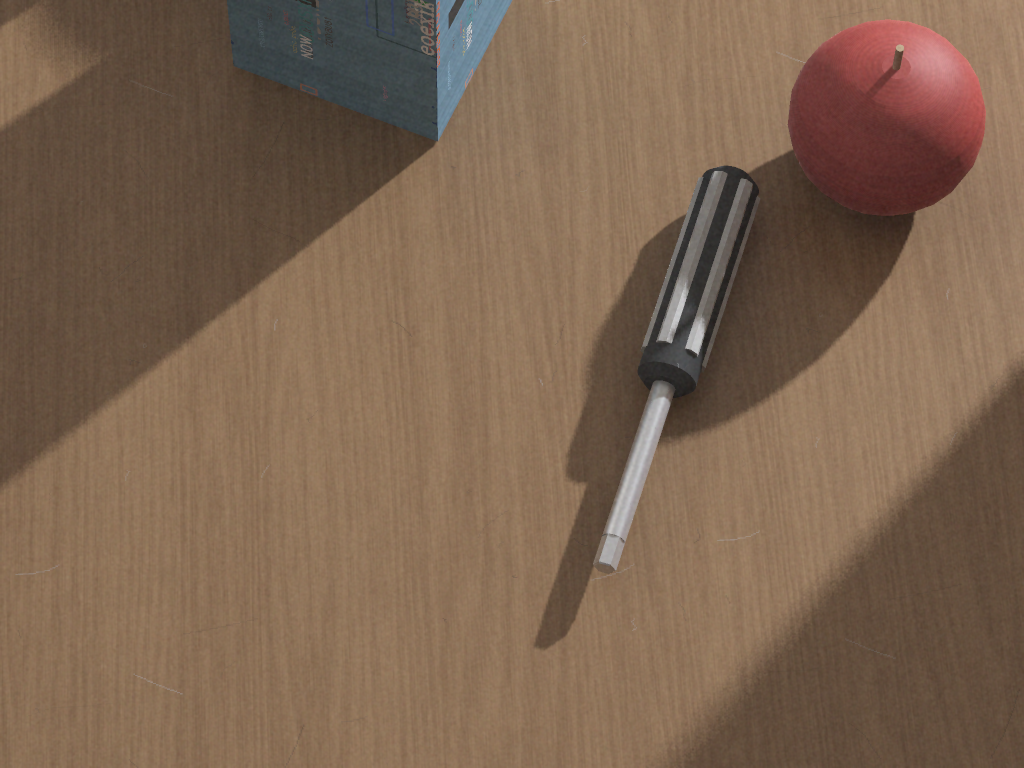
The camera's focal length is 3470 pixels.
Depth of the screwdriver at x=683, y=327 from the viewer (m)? 1.056
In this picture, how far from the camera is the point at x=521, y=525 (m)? 1.044
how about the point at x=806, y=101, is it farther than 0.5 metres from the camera Yes
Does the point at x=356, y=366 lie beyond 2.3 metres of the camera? No
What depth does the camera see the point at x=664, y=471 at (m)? 1.054
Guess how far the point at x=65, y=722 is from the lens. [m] 1.011
